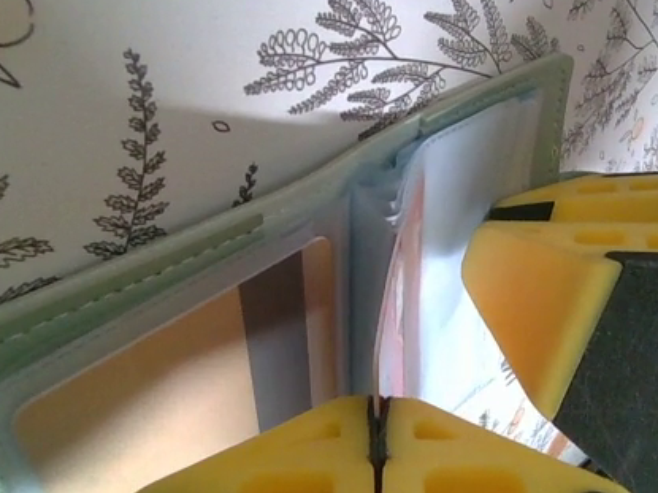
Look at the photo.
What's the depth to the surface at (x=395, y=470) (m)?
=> Approximately 0.070m.
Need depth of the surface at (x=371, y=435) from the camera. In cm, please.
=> Roughly 7.9cm.
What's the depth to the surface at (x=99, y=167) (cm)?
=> Roughly 8.2cm from the viewpoint.
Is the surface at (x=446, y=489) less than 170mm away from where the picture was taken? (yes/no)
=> Yes
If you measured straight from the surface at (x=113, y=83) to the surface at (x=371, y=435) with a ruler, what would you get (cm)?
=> Straight line: 5.5cm.
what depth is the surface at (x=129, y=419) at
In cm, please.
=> The camera is 9.9cm from the surface at (x=129, y=419).
